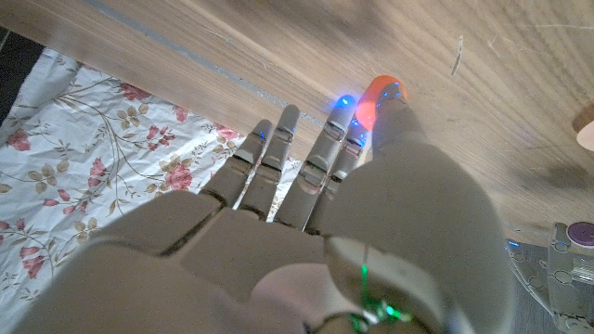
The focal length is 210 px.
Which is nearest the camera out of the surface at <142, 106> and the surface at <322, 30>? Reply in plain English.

The surface at <322, 30> is the nearer one.

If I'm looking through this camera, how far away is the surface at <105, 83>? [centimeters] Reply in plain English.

The camera is 43.3 cm from the surface at <105, 83>.

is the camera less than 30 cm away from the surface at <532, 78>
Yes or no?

Yes

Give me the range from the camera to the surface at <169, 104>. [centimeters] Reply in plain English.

Looks like 47.0 cm.

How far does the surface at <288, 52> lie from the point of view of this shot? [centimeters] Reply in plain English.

The surface at <288, 52> sits about 20.1 cm away.

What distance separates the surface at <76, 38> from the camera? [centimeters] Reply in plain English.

I'd say 30.9 cm.

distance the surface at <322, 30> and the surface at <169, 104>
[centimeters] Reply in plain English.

Best guess: 43.9 cm.

